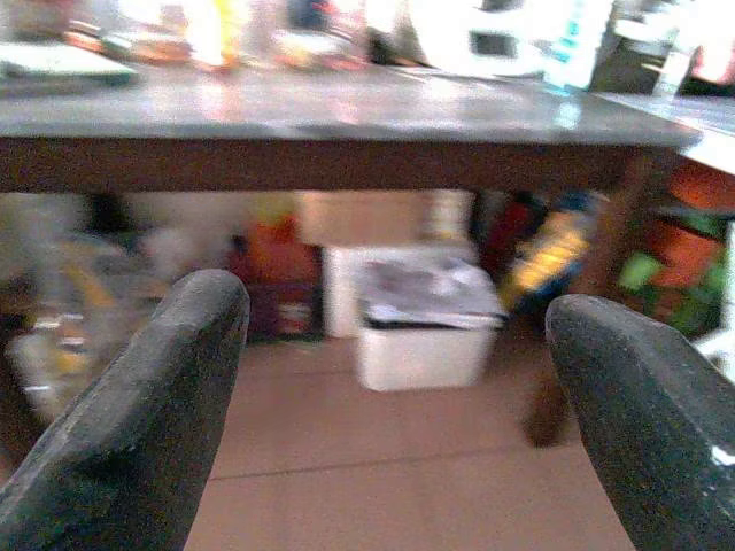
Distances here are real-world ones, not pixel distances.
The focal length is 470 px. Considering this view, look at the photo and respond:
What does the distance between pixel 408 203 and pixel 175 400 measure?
1076mm

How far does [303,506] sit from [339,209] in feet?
2.060

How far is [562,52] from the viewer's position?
81.6 centimetres

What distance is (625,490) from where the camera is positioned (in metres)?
0.074

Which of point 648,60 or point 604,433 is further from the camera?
point 648,60

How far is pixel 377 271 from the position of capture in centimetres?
109.1

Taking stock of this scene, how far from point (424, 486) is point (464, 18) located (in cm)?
91.8

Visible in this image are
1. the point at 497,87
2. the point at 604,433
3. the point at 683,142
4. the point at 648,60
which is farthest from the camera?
the point at 648,60

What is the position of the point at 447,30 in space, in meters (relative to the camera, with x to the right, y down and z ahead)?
(0.148, -0.474, 0.897)

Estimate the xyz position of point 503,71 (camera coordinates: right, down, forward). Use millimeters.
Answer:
(261, -402, 915)

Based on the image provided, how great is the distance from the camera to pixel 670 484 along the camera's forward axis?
64 millimetres

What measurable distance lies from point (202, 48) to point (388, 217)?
21.05 inches

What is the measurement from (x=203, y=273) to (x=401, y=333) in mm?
921

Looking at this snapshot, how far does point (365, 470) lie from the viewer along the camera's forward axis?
941 mm

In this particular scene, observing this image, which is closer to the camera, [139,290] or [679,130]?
[679,130]

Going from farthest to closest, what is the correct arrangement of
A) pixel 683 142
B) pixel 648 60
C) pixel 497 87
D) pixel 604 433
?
pixel 648 60 → pixel 497 87 → pixel 683 142 → pixel 604 433

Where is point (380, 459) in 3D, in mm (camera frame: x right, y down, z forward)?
(20, 379, 962)

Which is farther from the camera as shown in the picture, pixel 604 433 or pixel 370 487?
pixel 370 487

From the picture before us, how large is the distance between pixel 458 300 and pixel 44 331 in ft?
3.019

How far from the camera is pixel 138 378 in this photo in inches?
2.50

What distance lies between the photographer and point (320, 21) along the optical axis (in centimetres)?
98.4

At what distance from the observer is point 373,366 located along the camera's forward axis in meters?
1.066

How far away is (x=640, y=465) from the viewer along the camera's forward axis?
7.0cm
